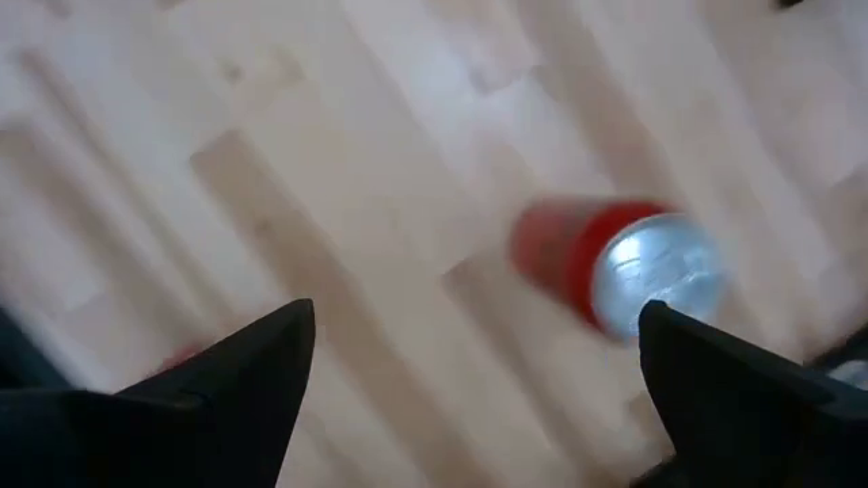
Q: fingertips to the can at pixel column 613, row 255, forward component along the gripper's pointing direction only? No need to be exact.
A: about 61 millimeters
Q: Estimate how far the can at pixel column 613, row 255 sits to the left or right of the gripper tips. No need to be exact.
A: right by 56 millimeters
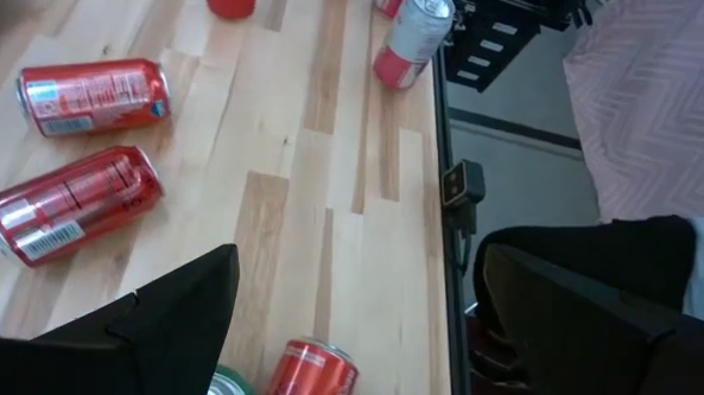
Q: fingertips to the red can at pixel column 75, row 203, forward component along the gripper's pointing direction only? No need to be exact.
A: about 177 millimeters
Q: Estimate how far the red can at pixel column 75, row 203 sits to the left or right of the gripper tips. No need to be exact.
A: left by 206 millimeters
